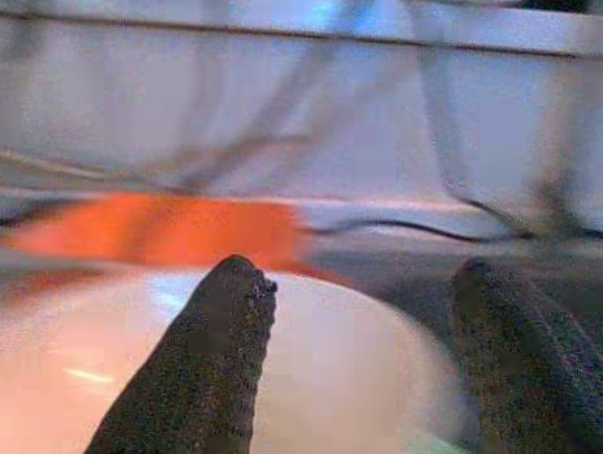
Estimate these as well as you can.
between pixel (322, 115) and pixel (530, 364) which is further from camera
Pixel (322, 115)
Does pixel (300, 54) lie beyond 300 millimetres of the camera? Write 1 for yes and 0 for no.
1
How far is pixel (301, 185) from pixel (322, 115)? Roughly is fine. Write numbers in words.
Seventy-five millimetres
Along the viewing direction, how far away is pixel (125, 234)? Roughly is fine. Write numbers in words.
Four hundred nineteen millimetres
Tell me the distance from the viewpoint to pixel (207, 418). Roughly is fine. Write numbers in words.
Sixty-two millimetres
For this image, determine the depth of pixel (301, 185). Roughly is fine. Write numbers in words.
Five hundred forty-three millimetres
